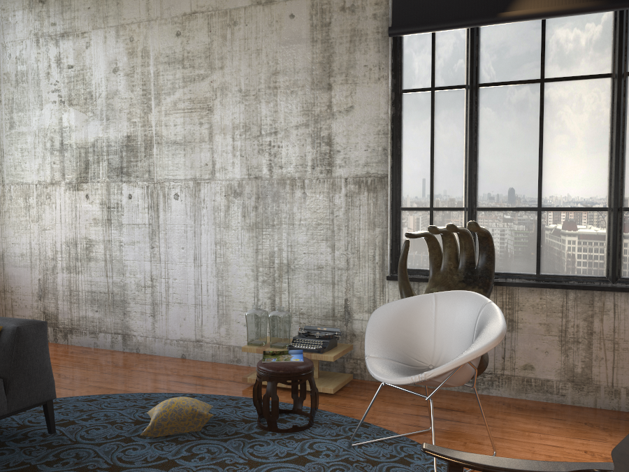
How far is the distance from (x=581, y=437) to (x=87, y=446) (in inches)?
133

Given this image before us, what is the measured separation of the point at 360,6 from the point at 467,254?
7.94ft

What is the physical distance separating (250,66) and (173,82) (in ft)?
2.96

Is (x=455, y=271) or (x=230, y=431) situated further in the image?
(x=455, y=271)

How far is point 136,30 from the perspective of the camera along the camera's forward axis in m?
6.50

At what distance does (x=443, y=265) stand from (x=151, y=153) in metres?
3.35

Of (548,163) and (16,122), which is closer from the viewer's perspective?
(548,163)

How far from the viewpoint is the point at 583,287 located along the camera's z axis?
4.86 metres

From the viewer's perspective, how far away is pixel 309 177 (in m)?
5.80

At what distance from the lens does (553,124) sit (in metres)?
5.03

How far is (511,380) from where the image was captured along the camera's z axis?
5157mm

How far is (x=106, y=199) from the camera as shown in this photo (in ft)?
22.2

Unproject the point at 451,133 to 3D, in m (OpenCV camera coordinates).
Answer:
(1.18, -0.88, 5.36)

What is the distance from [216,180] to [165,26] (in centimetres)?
168

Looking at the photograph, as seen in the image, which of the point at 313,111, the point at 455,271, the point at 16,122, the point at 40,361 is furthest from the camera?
the point at 16,122

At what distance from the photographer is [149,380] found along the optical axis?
5651 mm

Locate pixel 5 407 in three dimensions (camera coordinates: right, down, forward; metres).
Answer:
(-1.99, 1.11, 3.97)

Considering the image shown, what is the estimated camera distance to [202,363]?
625 centimetres

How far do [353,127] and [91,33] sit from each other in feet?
10.6

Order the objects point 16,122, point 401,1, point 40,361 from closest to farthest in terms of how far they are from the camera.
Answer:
point 40,361
point 401,1
point 16,122

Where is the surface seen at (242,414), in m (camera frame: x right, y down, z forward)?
(-0.56, 1.37, 4.74)

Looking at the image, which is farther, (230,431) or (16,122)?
(16,122)

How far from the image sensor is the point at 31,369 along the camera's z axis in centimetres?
410
